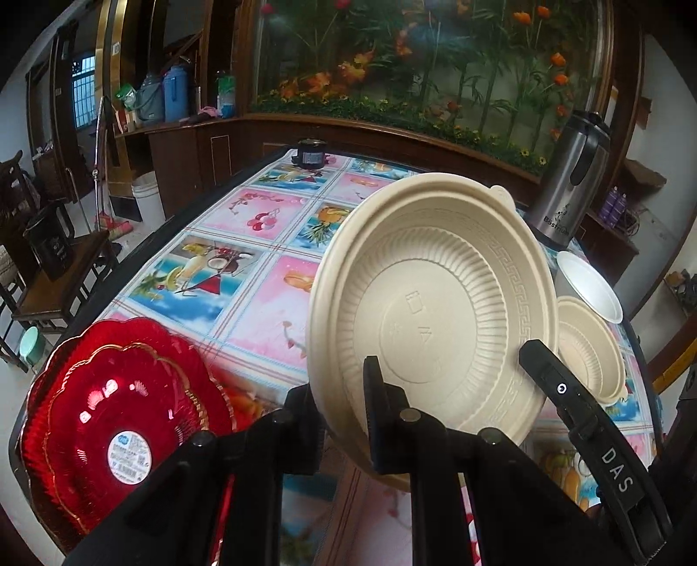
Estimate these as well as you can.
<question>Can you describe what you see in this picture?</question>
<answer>A black gripper is holding a round beige bowl above a table with a colorful patterned tablecloth, with shiny red scalloped dishes on the left and a large flask behind.</answer>
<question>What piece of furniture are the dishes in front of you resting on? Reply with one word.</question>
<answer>Table</answer>
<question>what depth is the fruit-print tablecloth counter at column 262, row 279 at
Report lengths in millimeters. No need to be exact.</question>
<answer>Close to 244mm.</answer>
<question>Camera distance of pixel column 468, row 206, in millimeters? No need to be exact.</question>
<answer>Pixel column 468, row 206 sits about 139mm away.</answer>
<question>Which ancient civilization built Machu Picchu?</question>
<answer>Machu Picchu was built by the Inca civilization.</answer>
